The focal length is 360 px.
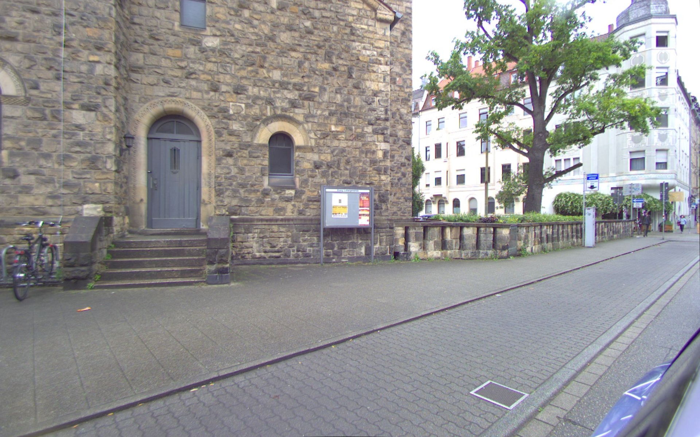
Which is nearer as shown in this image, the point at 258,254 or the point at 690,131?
the point at 258,254

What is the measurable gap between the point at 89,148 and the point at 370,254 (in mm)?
6876

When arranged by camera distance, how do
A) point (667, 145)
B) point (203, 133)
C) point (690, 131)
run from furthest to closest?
point (690, 131)
point (667, 145)
point (203, 133)

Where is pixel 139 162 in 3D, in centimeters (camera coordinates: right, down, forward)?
(-482, -117, 847)

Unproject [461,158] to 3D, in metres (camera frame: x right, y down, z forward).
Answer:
(15.08, -6.96, 47.18)

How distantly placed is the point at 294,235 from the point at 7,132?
19.8 ft

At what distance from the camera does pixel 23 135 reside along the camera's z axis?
694cm

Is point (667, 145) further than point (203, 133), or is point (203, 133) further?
point (667, 145)

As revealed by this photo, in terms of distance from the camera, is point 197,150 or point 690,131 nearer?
point 197,150

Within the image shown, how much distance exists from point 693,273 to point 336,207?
30.0 ft

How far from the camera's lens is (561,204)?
1474 inches

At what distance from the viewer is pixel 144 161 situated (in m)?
8.60

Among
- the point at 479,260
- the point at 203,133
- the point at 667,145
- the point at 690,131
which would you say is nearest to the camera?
the point at 203,133

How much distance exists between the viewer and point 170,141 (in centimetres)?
892

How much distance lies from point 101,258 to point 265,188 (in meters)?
3.87

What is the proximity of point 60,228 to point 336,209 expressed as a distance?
584 centimetres

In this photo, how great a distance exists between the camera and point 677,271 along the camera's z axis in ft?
30.4

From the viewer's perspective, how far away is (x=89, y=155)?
7.26 m

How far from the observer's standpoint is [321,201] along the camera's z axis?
30.7 feet

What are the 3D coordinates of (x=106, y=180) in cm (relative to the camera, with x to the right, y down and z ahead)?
(-483, -66, 733)

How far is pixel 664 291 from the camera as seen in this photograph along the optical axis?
6873 millimetres

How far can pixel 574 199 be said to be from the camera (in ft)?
119

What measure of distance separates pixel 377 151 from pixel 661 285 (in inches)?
273
